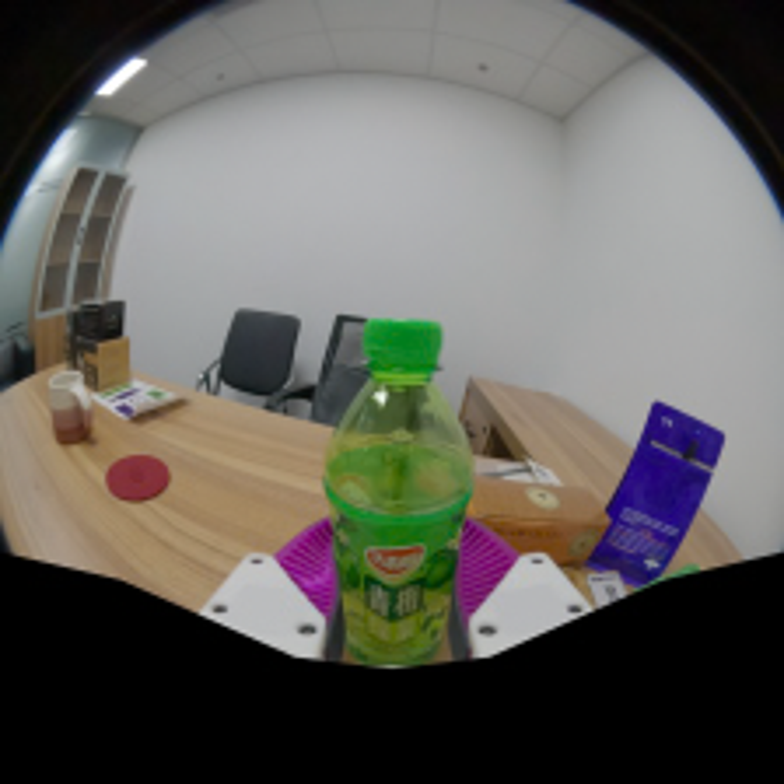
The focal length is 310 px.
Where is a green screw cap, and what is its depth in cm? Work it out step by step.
Pixel: (404, 348)
Edges: (402, 320), (402, 376)
Size in pixels = 376 - 320 = 56 px
Physical size ≈ 1.7 cm
Distance from the camera = focal length × physical size / size in pixels = 310 × 1.7 / 56 = 9.4 cm
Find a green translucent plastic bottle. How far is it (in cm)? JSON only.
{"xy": [397, 491], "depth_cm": 8.7}
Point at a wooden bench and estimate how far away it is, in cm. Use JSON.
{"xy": [218, 463], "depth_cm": 31.7}
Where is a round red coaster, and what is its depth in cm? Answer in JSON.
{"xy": [141, 477], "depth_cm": 23.2}
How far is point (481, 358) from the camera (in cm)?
148.2
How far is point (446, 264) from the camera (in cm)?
137.5
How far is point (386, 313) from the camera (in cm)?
145.2
